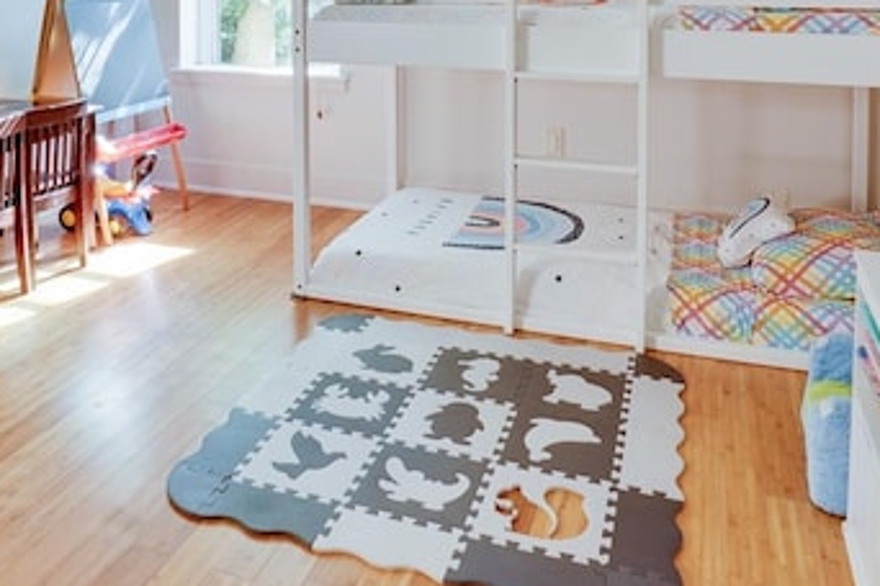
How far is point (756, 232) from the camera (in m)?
3.27
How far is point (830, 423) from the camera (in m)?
2.17
